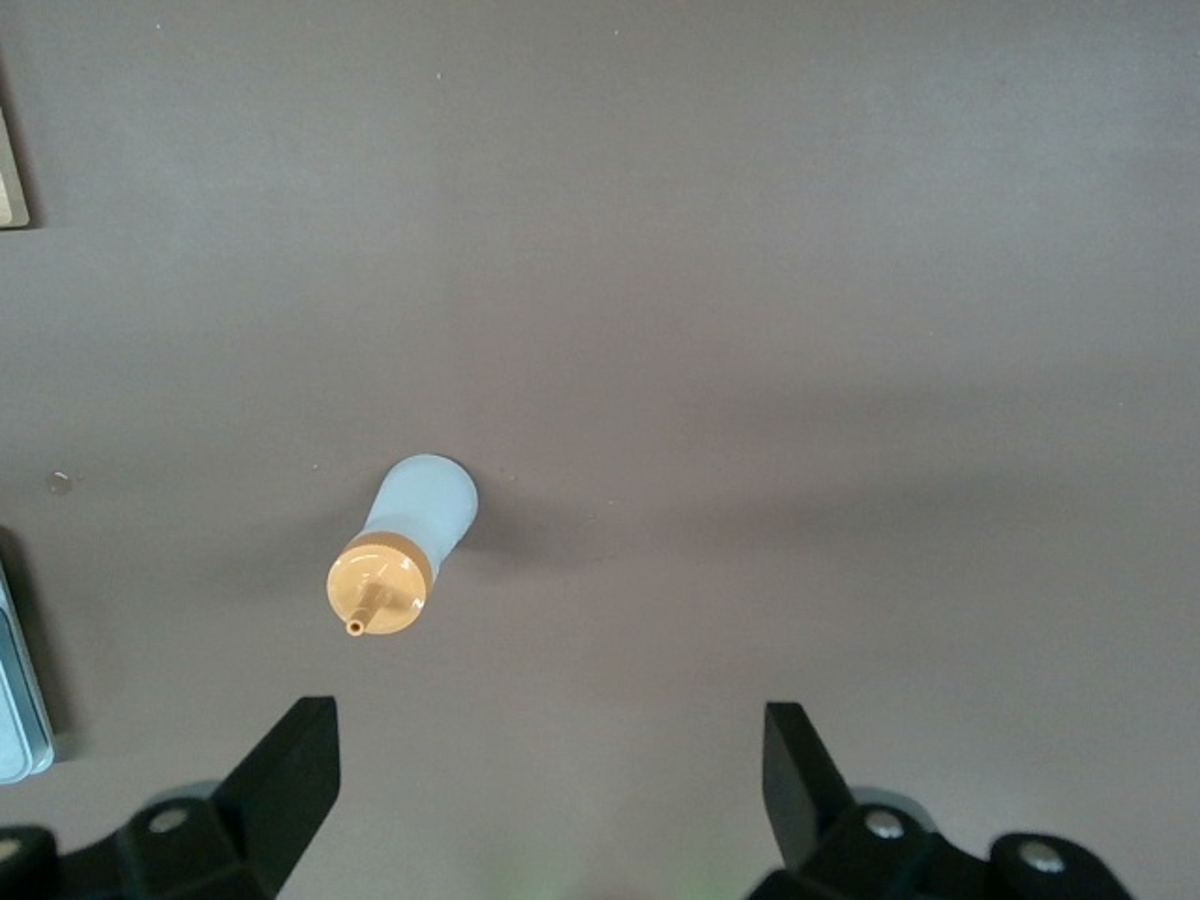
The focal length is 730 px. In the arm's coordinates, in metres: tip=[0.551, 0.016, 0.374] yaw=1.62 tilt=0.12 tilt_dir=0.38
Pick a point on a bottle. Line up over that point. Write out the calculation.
Bottle: at (426, 501)
Going straight down, the gripper lands at: (564, 419)
Offset right in the picture ~ -0.088 m
Offset up in the picture ~ -0.039 m
Picture right, in the arm's axes = (cos(yaw), sin(yaw)) = (cos(1.62), sin(1.62)) = (-0.049, 0.999)
Picture up, in the arm's axes = (-sin(yaw), cos(yaw)) = (-0.999, -0.049)
Move = offset right * picture right + offset up * picture up = -0.088 * (-0.049, 0.999) + (-0.039) * (-0.999, -0.049) = (0.043, -0.086) m
Goal = tip + move = (0.551, 0.016) + (0.043, -0.086) = (0.594, -0.070) m
Length of the move = sqrt(0.043**2 + (-0.086)**2) = 0.096 m
Lined up to begin with (within 0.02 m)? 0.096 >= 0.02, so no
